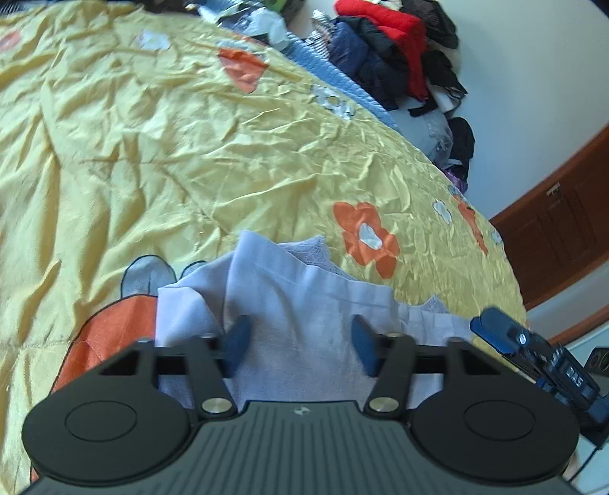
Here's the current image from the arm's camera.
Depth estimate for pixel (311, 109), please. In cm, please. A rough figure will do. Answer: 40 centimeters
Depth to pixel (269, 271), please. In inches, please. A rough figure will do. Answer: 7 inches
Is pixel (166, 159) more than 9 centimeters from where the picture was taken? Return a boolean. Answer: True
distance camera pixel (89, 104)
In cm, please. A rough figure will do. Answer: 18 centimeters
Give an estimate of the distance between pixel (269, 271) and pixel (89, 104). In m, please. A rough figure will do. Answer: 0.22 meters
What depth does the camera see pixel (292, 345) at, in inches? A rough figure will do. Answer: 7 inches
